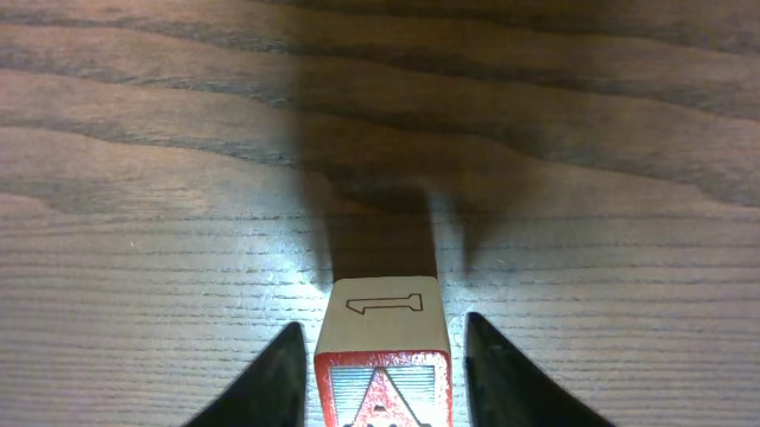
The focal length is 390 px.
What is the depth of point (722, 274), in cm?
10.4
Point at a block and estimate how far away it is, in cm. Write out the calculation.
Pixel: (384, 351)
Endpoints: (316, 351), (449, 351)
Apparent size = 449 − 316 = 133 px
Physical size ≈ 2.8 cm
Depth = focal length × physical size ÷ apparent size = 390 × 2.8 ÷ 133 = 8.2 cm
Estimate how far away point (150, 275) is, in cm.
11.2
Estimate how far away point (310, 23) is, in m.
0.087
